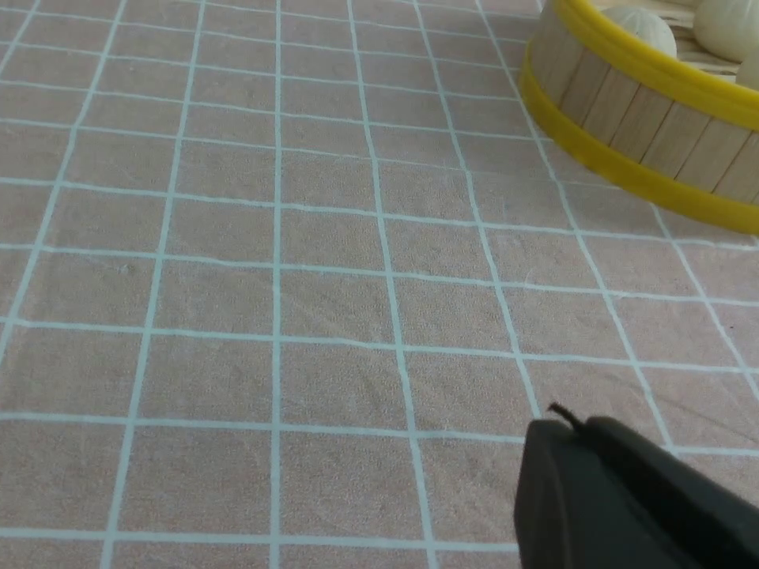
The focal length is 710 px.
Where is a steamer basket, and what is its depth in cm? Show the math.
Position in the image: (642, 118)
Endpoints: (637, 194), (697, 70)
Apparent size = sqrt((697 - 637)**2 + (194 - 70)**2) = 138 px
Physical size ~ 6.7 cm
Distance from the camera = focal length * physical size / apparent size = 710 * 6.7 / 138 = 34.5 cm
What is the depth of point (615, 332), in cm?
30.2
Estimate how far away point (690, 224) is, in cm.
36.7
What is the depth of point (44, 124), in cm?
34.8
